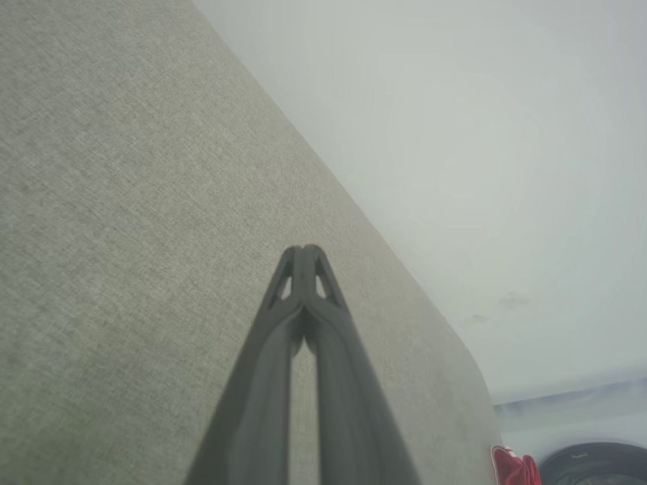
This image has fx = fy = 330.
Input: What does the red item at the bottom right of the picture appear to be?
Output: A piece of red fabric
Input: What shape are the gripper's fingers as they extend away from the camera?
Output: They are long and narrow, tapering to a point at the tips.
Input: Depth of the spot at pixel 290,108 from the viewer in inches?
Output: 23.4in.
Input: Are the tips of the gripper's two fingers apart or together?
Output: Together (closed)
